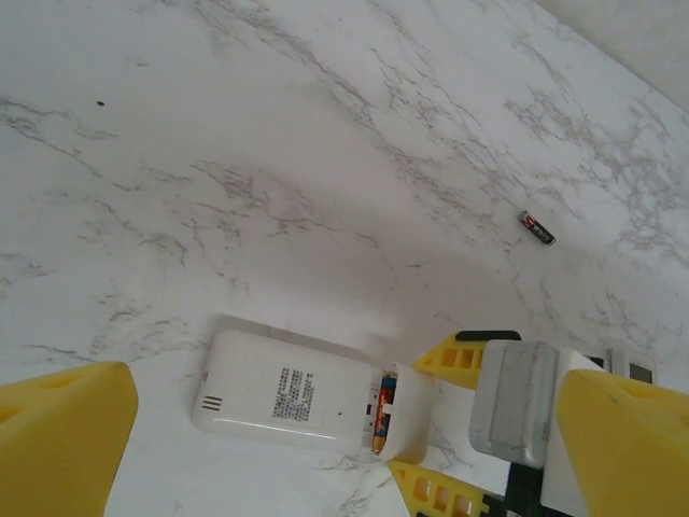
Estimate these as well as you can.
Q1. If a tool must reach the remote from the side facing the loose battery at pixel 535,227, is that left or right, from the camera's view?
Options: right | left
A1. right

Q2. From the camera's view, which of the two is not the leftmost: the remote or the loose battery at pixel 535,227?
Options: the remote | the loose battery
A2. the loose battery

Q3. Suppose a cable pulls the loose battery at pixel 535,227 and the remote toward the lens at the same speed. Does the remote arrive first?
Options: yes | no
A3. yes

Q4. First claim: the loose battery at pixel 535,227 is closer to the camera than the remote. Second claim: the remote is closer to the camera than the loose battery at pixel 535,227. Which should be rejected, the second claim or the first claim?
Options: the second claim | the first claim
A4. the first claim

